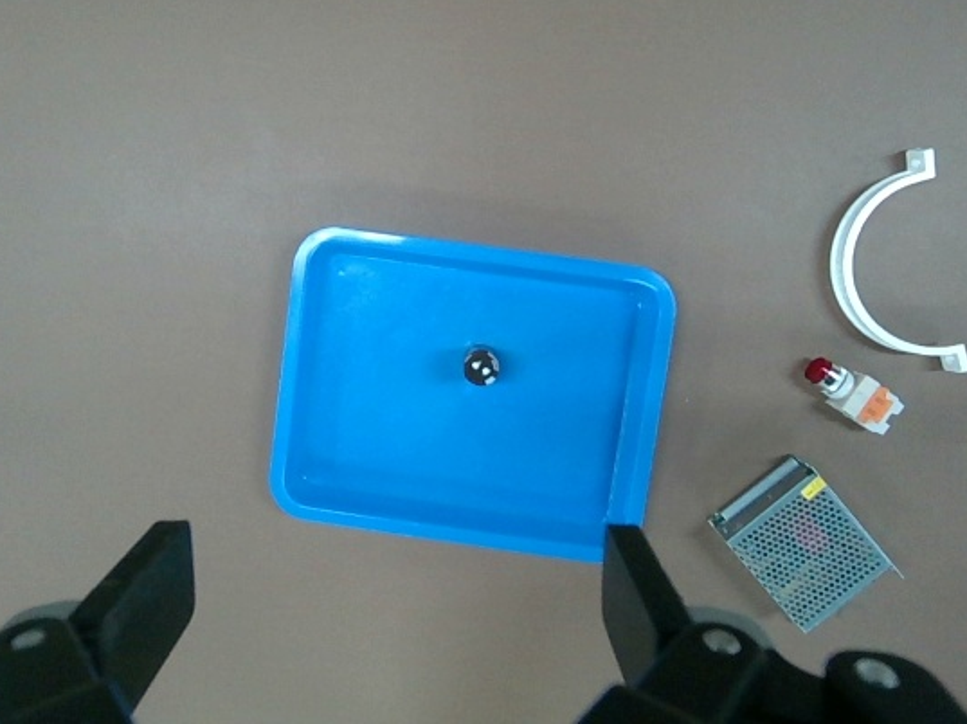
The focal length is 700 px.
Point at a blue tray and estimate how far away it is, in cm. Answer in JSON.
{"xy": [533, 458], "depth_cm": 64.1}
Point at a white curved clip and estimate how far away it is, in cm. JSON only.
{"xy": [922, 161], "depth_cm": 59.0}
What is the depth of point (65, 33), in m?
0.633
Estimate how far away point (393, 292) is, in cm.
63.6
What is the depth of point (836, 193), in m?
0.618
